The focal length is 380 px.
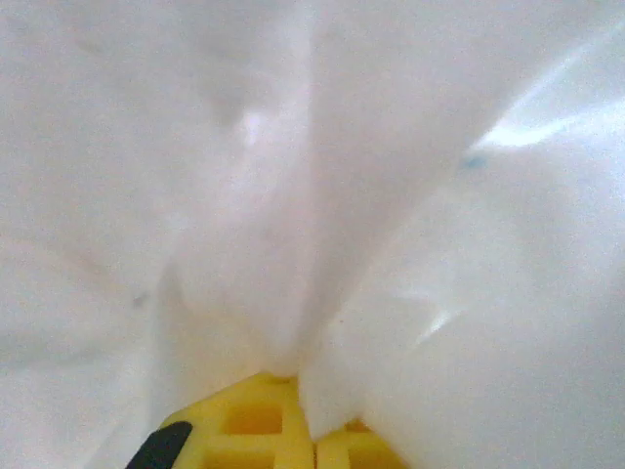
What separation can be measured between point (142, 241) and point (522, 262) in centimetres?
11.5

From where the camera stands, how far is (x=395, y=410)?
0.070 meters

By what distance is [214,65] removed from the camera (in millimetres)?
98

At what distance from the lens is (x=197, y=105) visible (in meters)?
0.105

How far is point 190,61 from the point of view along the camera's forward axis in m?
0.099

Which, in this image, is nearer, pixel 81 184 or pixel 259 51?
pixel 259 51

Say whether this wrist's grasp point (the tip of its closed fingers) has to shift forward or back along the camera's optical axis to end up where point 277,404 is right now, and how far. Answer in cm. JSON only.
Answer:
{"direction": "back", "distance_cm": 2.2}

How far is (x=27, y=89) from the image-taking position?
0.119 meters

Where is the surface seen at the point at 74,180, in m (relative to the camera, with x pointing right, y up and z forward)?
(-0.079, 0.019, 0.129)

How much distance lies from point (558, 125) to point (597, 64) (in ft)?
0.041

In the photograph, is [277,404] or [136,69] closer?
[277,404]

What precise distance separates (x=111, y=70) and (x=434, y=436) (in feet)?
0.387

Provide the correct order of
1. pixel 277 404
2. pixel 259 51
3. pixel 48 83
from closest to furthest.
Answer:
pixel 277 404, pixel 259 51, pixel 48 83

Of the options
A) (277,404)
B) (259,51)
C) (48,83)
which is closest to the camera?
(277,404)

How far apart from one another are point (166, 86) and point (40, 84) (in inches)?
1.78

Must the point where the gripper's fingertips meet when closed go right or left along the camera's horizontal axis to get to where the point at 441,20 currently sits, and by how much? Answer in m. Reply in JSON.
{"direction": "right", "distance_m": 0.026}

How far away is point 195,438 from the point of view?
0.060 meters

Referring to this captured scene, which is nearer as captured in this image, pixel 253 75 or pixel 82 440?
pixel 253 75

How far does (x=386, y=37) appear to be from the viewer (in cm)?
8.4

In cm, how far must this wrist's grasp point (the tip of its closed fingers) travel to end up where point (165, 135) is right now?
8.0

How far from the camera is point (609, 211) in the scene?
85 mm

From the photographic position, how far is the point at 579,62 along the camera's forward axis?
2.98 inches

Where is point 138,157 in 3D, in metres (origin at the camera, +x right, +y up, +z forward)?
(-0.053, 0.024, 0.119)

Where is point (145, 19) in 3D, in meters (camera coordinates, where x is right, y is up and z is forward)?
(-0.042, 0.056, 0.098)

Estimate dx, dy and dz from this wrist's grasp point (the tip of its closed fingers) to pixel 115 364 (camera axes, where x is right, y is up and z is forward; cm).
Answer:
(-6.8, -0.9, 3.8)

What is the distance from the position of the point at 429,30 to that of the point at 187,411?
89mm

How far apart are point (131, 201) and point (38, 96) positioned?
0.137 feet
